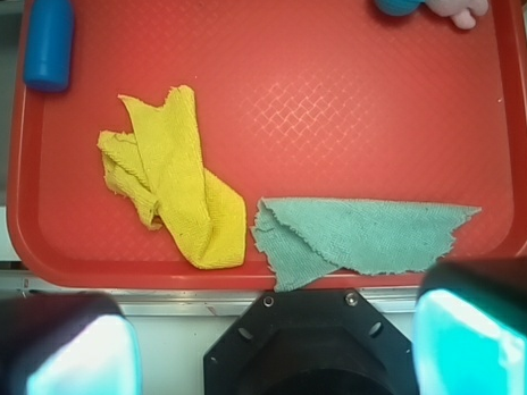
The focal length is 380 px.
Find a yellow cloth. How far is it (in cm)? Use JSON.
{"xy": [173, 179], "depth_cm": 28.8}
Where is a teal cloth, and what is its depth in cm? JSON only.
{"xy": [361, 235], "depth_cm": 28.9}
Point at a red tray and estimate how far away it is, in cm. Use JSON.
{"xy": [309, 36], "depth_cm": 31.0}
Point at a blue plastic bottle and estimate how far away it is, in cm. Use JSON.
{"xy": [49, 25], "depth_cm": 28.6}
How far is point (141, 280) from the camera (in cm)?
27.8
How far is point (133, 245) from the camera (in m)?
0.290
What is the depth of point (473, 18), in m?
0.300
